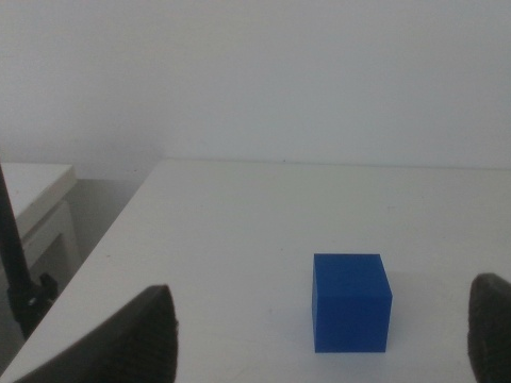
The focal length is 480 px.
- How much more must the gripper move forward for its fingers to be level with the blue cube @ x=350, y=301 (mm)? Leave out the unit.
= 170
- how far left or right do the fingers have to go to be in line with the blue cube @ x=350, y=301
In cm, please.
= 2.2 right
